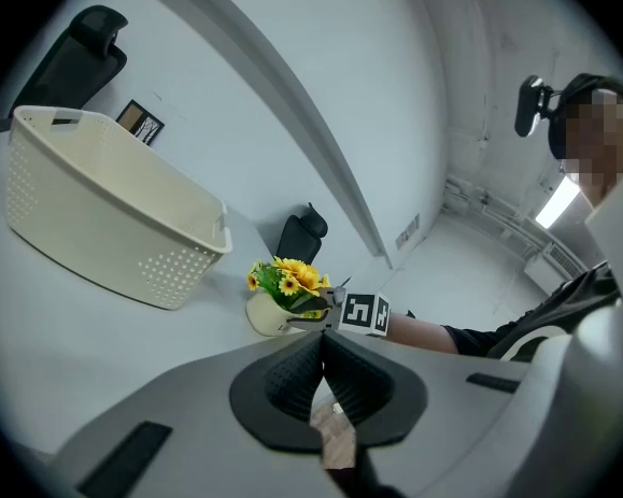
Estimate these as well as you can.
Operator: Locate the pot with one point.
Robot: column 263, row 315
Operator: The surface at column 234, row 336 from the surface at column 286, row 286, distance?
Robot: About 136 millimeters.
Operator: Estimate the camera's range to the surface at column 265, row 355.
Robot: About 75 millimeters.
